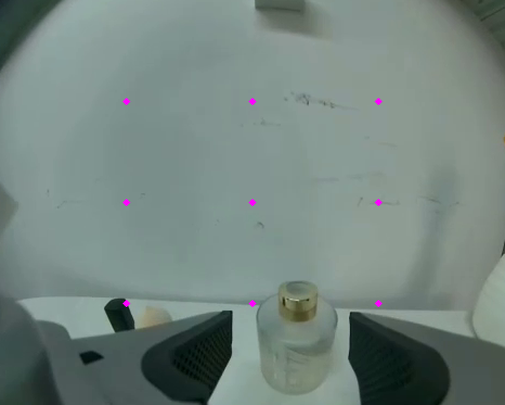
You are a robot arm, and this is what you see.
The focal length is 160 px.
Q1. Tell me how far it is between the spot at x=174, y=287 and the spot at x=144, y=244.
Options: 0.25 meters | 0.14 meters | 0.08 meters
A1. 0.08 meters

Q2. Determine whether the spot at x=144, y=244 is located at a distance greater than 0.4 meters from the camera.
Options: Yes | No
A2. No

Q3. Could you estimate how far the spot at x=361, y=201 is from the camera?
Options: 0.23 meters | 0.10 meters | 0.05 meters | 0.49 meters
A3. 0.23 meters

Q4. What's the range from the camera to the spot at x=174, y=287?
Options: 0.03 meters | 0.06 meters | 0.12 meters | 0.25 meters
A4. 0.25 meters

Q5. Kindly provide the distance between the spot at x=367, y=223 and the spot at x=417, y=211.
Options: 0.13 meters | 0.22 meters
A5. 0.13 meters

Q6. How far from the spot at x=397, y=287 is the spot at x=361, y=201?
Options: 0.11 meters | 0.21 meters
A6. 0.21 meters

